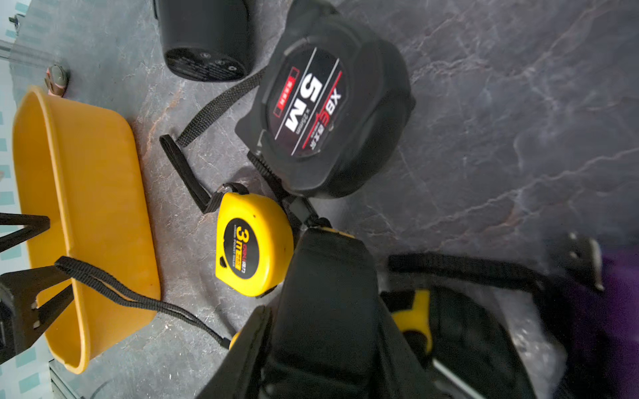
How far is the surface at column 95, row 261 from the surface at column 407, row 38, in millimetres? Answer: 276 mm
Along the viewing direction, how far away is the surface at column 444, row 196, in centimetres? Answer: 10.4 cm
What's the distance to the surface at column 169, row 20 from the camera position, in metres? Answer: 0.116 m
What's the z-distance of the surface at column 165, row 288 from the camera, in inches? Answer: 9.5 in
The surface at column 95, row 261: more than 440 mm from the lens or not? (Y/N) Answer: N
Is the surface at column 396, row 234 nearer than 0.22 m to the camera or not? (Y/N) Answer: Y
